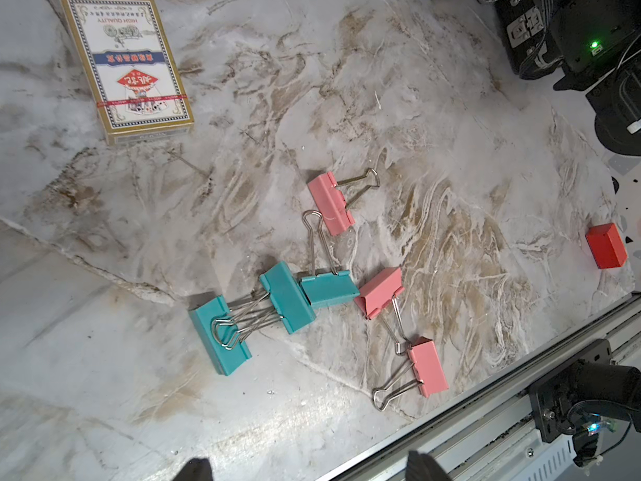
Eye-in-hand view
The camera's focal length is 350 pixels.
The correct sideways move for the gripper to avoid the teal binder clip near column 287, row 297 is to the right.
To come in line with the gripper, the pink clip near column 381, row 289 has to travel across the image to the left.
